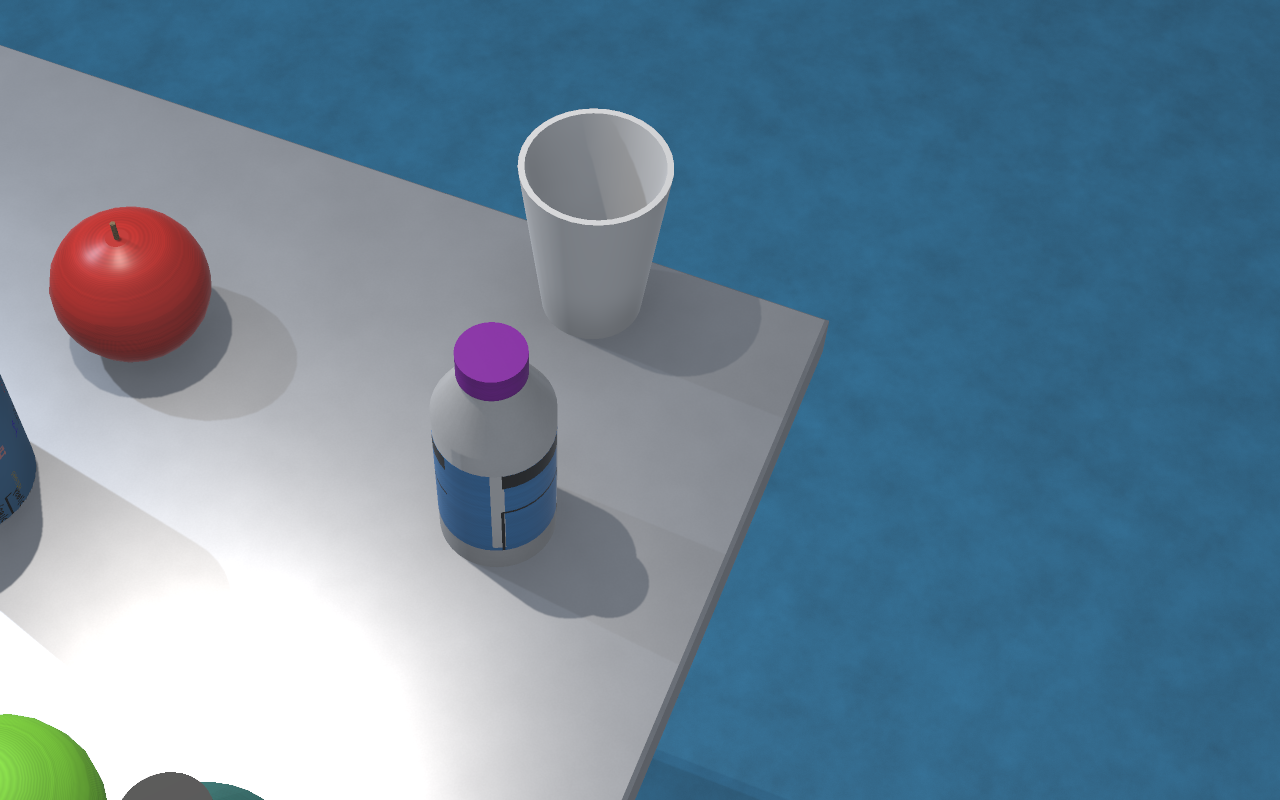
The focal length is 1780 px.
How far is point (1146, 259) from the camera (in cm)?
207.0
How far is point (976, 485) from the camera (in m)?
1.882
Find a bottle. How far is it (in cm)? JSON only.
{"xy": [495, 449], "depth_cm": 72.6}
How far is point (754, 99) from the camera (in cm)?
218.9
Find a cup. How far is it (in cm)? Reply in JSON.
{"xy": [594, 185], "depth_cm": 86.1}
